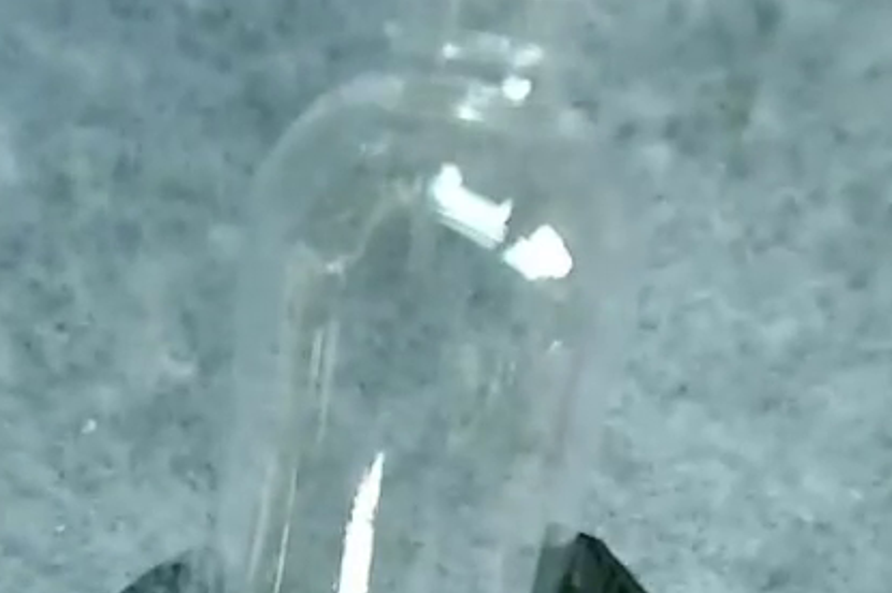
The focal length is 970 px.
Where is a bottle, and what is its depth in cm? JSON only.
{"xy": [437, 252], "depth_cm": 11.6}
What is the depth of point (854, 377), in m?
0.133
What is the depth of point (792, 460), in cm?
13.7
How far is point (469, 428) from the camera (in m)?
0.122
